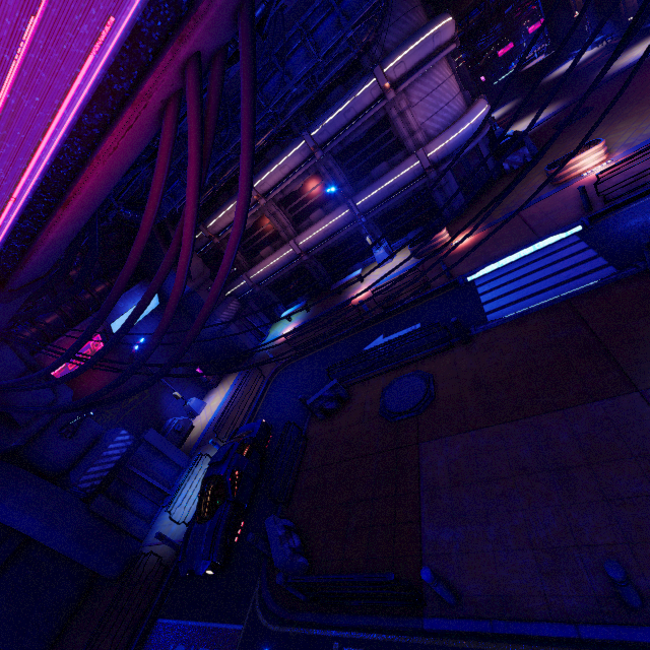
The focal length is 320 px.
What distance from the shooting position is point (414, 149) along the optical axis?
18719 mm

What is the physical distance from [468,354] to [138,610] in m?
14.0

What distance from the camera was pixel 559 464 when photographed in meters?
6.67

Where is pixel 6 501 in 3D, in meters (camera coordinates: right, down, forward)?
(-11.41, 6.32, 11.65)

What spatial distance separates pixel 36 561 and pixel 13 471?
404 cm

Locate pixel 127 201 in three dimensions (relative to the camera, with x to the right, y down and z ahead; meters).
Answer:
(-9.19, -5.74, 15.12)

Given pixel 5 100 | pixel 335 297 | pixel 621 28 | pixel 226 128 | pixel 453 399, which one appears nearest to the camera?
pixel 5 100

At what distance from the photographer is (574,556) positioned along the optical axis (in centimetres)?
550

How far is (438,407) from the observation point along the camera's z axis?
9734mm

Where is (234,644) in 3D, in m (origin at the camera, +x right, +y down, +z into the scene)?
(-2.30, 8.09, 8.23)

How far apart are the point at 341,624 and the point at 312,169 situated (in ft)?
70.2

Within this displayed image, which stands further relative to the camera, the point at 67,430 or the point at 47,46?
the point at 67,430

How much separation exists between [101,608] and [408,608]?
42.4 ft

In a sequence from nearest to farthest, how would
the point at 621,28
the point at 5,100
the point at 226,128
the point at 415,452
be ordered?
the point at 5,100 → the point at 415,452 → the point at 226,128 → the point at 621,28

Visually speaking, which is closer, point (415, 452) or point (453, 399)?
point (415, 452)

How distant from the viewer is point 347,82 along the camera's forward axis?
58.7 ft

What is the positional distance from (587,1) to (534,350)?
832cm

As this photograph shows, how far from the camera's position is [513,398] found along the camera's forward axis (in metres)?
8.44

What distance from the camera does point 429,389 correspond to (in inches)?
410

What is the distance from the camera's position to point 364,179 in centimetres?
2053

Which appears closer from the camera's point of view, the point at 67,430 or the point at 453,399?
the point at 453,399

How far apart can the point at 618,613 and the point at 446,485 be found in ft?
11.0

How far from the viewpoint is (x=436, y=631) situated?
5.94m
